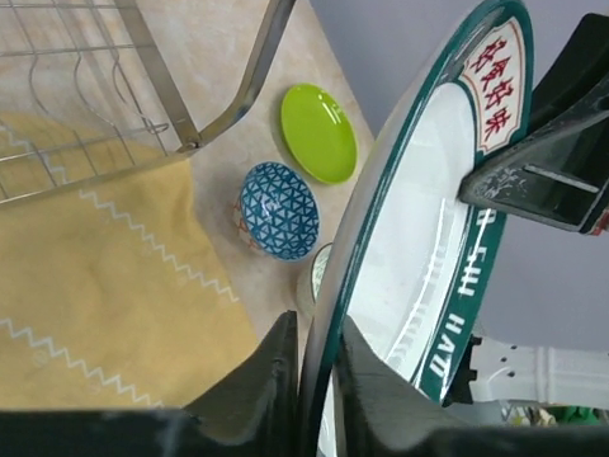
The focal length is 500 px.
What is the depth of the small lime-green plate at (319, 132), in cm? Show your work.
True span ≈ 15.1 cm
Edges: (294, 85), (342, 181)
Span in pixels = √((342 - 294)² + (181 - 85)²) = 107 px
Depth = focal length · true span / span in pixels = 500 · 15.1 / 107 = 70.6 cm
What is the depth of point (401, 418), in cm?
7.5
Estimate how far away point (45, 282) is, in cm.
40.8
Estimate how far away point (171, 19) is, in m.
0.58
